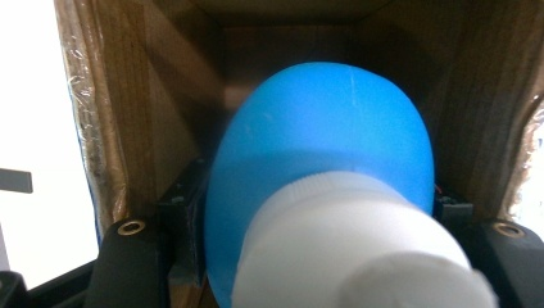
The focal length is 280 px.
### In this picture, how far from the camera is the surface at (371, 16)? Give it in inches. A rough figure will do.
6 in

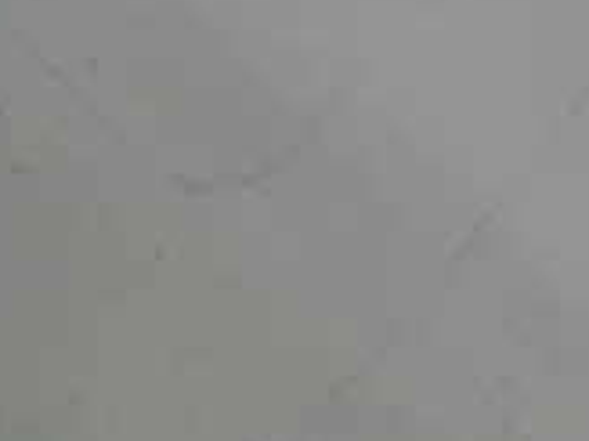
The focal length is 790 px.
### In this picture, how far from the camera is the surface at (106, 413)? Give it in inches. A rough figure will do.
10 in

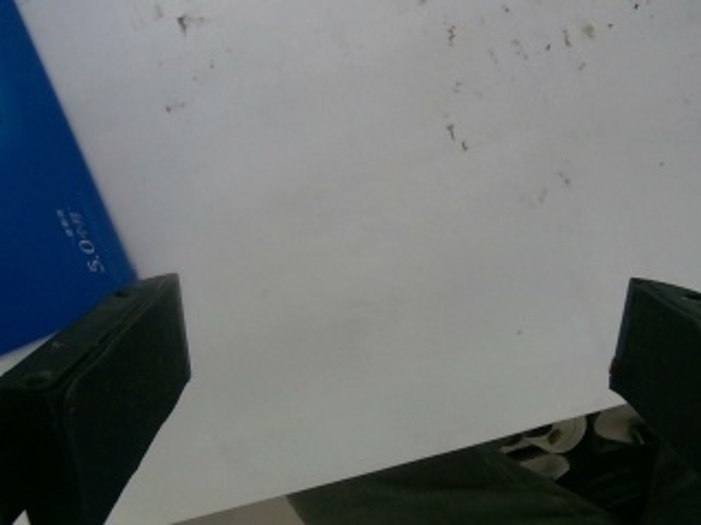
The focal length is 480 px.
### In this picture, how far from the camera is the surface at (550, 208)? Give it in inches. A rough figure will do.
9 in

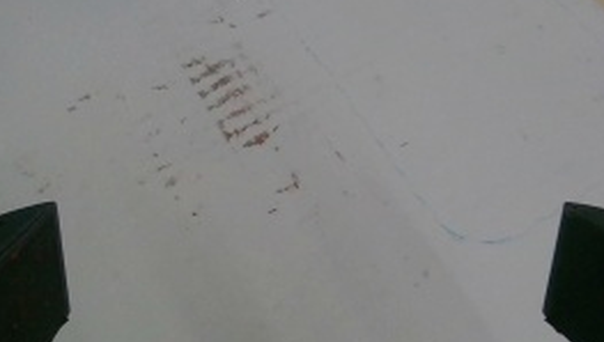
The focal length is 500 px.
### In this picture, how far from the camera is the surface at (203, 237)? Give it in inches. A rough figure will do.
10 in

